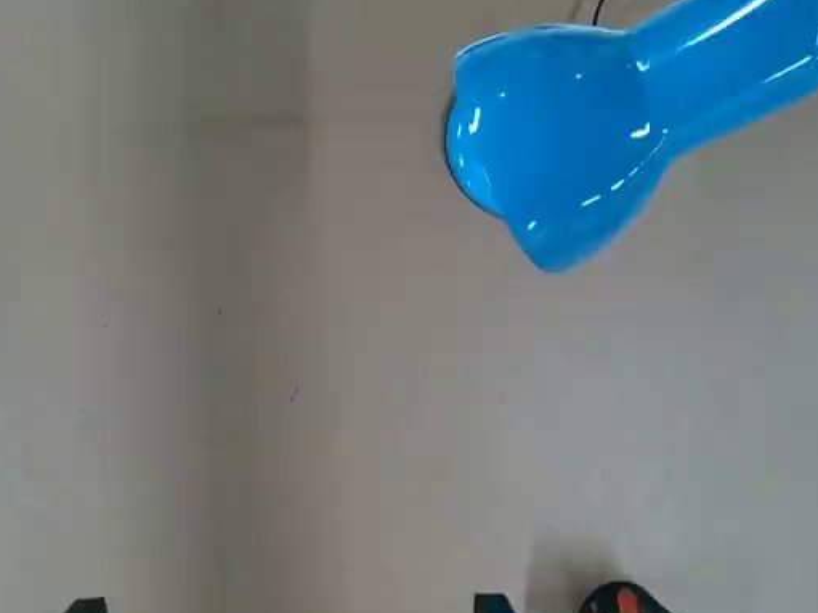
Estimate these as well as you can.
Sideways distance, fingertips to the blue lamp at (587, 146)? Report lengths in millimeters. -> 107 to the right
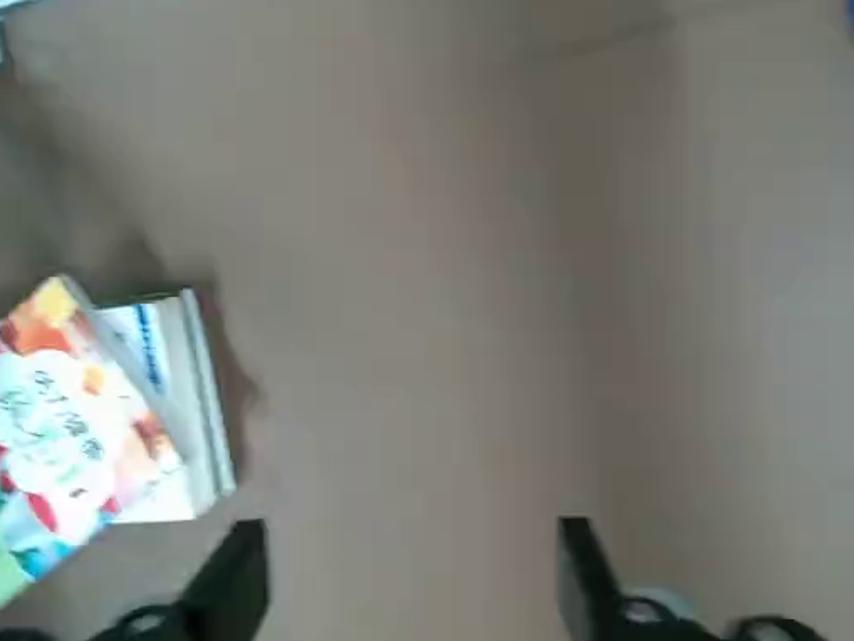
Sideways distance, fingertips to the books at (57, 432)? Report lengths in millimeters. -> 291 to the left
